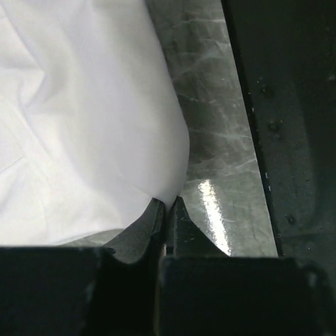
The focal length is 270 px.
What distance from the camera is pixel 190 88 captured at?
0.221m

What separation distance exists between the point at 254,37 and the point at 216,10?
0.117 feet

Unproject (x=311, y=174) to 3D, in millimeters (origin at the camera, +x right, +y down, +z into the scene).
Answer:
(110, 5, 203)

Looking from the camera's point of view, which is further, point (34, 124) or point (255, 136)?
point (34, 124)

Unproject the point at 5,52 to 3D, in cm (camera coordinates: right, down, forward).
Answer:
(-13.9, -10.0, 24.2)

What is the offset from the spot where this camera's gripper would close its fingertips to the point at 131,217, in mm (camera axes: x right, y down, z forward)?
(-33, 24, 90)

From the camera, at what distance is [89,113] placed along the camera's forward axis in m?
0.229

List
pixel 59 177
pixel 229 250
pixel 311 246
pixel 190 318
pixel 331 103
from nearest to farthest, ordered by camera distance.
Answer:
pixel 190 318, pixel 331 103, pixel 311 246, pixel 229 250, pixel 59 177

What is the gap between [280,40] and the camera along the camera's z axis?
0.635 ft

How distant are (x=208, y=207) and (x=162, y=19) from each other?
0.158 metres

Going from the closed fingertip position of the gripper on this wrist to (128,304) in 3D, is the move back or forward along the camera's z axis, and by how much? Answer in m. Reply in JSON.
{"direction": "back", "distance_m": 0.093}

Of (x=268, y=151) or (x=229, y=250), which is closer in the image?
(x=268, y=151)

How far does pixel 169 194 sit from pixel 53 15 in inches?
6.69

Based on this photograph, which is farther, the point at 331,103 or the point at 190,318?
the point at 331,103

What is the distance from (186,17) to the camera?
21.2 centimetres

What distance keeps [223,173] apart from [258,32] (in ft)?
0.362

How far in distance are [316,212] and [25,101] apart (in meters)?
0.262

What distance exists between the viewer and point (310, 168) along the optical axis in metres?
0.203

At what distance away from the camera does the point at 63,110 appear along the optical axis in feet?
0.781

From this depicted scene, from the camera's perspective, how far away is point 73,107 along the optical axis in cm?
23.5

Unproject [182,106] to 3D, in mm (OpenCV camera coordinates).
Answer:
(12, -51, 226)

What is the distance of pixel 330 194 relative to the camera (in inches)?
7.93

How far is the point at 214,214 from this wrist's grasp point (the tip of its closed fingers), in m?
0.097

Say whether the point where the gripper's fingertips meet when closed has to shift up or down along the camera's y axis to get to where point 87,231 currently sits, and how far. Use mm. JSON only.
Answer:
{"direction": "down", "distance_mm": 42}

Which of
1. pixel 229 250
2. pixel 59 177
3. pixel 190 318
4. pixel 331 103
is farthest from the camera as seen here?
pixel 59 177

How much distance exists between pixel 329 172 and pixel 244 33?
0.121 m

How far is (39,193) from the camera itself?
274mm
